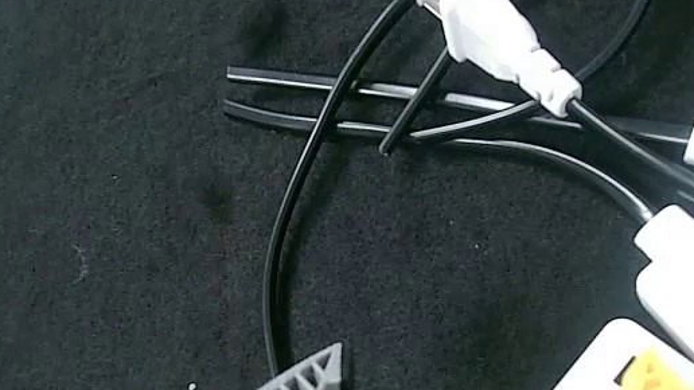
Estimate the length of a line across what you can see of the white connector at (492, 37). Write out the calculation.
Physical span: about 2.0 cm
Edge pixels: (461, 61), (521, 15)
Span in pixels = sqrt((521 - 461)^2 + (61 - 15)^2) = 76 px
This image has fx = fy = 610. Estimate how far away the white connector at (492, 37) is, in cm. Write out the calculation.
Depth = focal length * physical span / span in pixels = 610 * 2.0 / 76 = 16.1 cm
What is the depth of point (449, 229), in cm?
16.7
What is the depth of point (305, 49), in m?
0.192
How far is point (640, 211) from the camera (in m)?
0.148
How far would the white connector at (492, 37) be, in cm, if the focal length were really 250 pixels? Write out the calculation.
Depth = focal length * physical span / span in pixels = 250 * 2.0 / 76 = 6.6 cm
